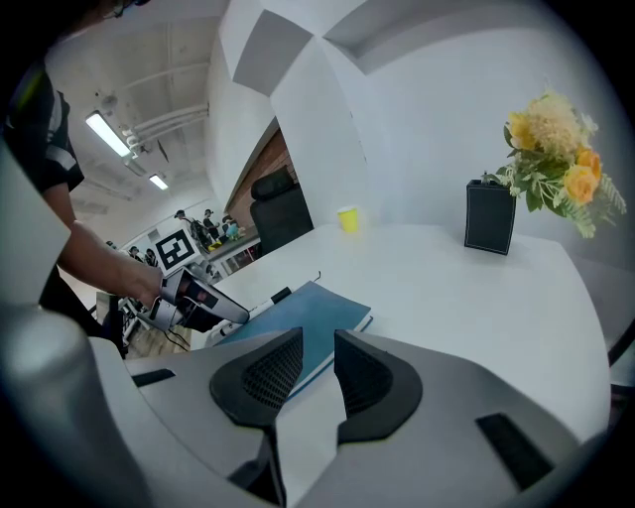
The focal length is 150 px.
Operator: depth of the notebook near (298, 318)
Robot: 206 millimetres
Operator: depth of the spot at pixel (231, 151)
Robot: 1375 millimetres
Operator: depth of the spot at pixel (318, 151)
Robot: 520 millimetres
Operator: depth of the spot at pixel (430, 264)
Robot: 230 millimetres
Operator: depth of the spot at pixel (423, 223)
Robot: 524 millimetres
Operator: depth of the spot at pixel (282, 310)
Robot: 235 millimetres
